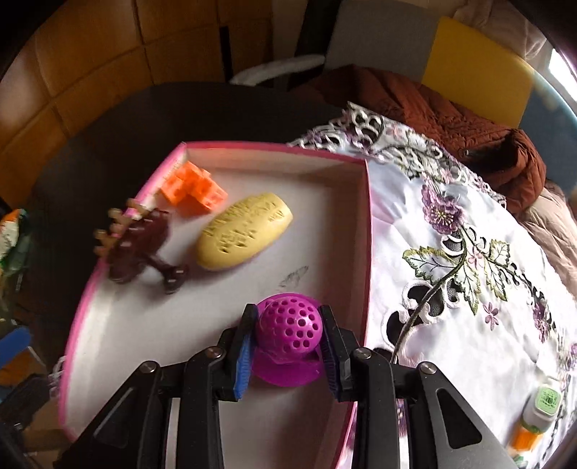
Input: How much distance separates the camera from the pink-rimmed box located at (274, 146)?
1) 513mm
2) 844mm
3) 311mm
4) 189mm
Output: 4
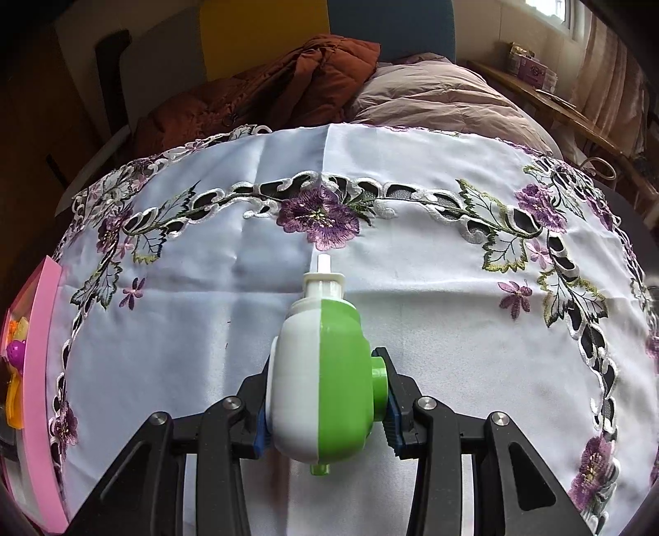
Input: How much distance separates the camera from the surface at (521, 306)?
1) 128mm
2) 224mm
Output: 1
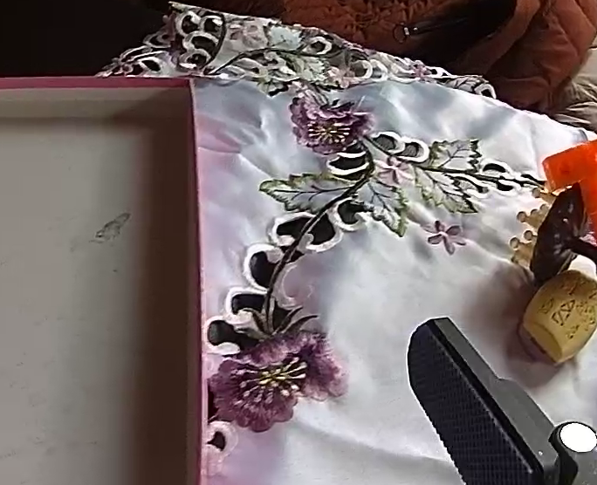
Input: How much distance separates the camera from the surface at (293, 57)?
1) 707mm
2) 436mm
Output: 2
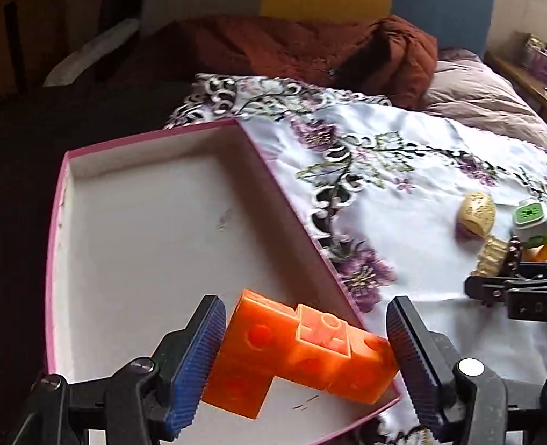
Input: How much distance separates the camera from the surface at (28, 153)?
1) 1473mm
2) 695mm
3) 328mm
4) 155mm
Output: 3
